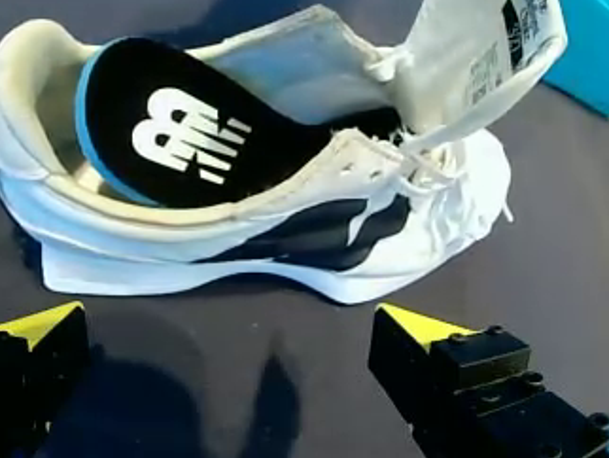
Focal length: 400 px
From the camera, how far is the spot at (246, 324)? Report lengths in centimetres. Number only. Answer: 20.0
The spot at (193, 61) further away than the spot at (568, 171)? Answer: no
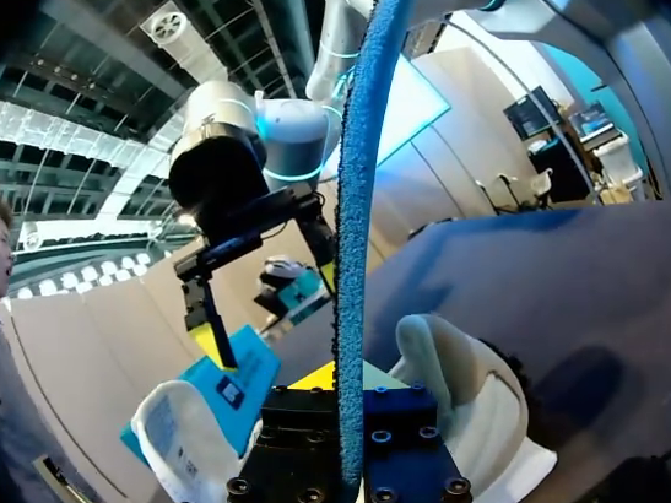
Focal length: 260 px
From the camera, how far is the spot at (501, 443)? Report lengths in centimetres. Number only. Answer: 7.2
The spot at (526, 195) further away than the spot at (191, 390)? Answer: yes
